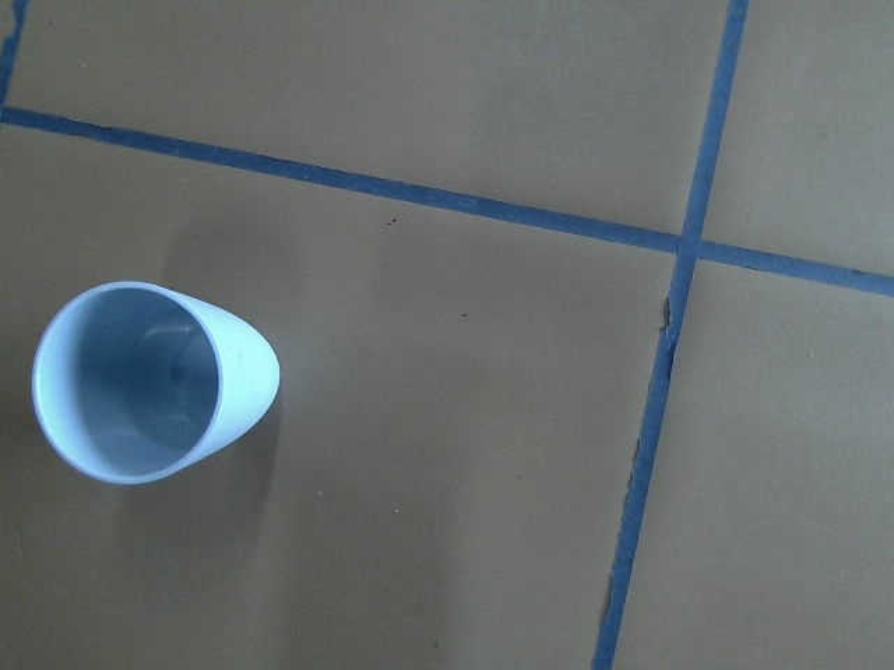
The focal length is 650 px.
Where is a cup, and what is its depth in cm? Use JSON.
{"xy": [150, 377], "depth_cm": 32.9}
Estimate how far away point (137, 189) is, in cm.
36.5
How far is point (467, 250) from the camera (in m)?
0.351
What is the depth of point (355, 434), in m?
0.351
